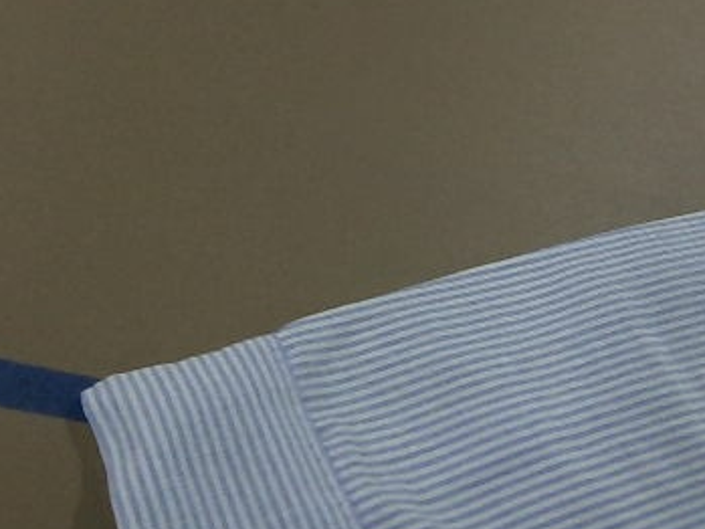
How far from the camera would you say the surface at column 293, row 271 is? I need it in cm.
22.5 centimeters
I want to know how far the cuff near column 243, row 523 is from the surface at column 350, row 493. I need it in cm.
2.3 centimeters
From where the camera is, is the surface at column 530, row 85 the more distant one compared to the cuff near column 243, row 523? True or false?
True
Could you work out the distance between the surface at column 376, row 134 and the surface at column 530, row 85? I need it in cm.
5.5 centimeters
